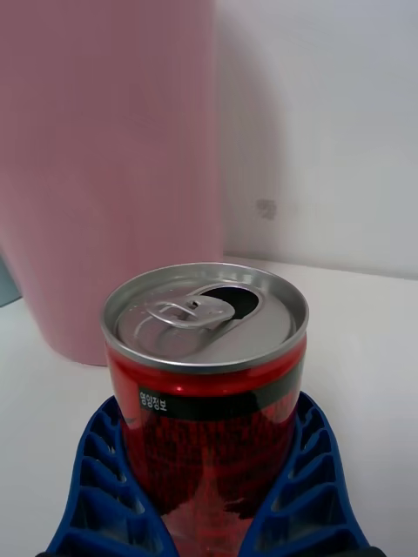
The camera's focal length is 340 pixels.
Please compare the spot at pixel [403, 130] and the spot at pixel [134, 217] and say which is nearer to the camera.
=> spot at pixel [134, 217]
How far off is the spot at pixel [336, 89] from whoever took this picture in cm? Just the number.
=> 22.7
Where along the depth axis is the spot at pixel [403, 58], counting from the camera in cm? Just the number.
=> 20.8
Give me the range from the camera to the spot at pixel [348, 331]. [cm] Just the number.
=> 23.6
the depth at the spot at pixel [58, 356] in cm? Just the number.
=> 23.6
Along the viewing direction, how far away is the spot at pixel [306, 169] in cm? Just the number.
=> 26.3
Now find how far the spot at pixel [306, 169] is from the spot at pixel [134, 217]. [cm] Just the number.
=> 15.4
